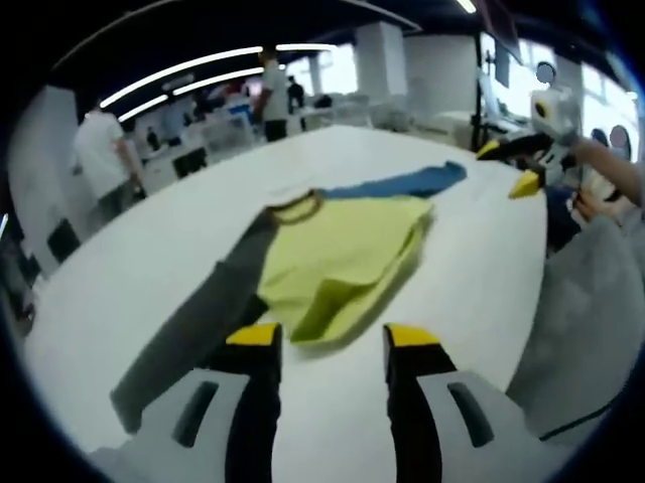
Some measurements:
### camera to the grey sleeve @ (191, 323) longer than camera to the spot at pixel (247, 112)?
No

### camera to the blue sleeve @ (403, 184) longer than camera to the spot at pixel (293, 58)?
No

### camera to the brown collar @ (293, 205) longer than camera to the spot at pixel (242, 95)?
No

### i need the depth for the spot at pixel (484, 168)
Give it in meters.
~0.560 meters

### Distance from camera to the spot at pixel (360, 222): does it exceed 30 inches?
No

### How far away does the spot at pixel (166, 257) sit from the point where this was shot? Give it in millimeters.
~353 millimeters

